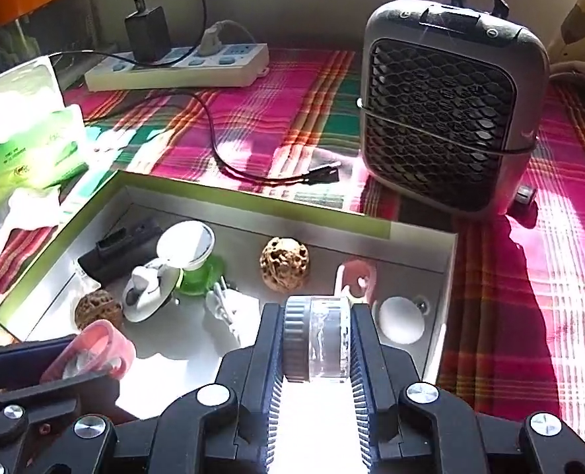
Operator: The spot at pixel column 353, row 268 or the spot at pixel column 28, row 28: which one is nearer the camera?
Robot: the spot at pixel column 353, row 268
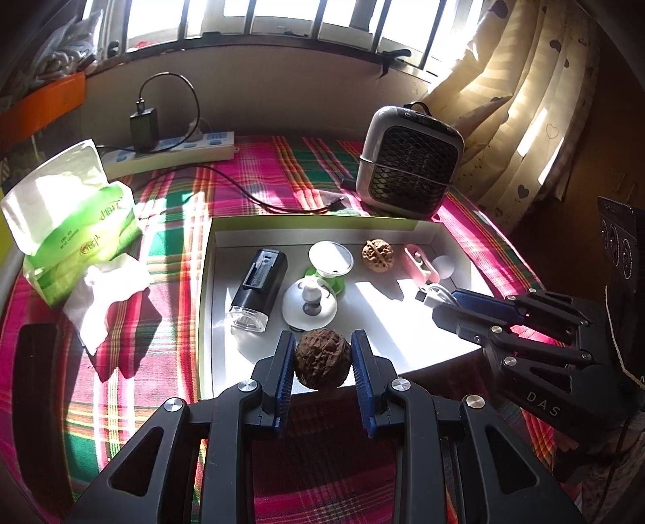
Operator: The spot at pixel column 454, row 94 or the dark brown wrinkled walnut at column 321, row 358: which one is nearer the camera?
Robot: the dark brown wrinkled walnut at column 321, row 358
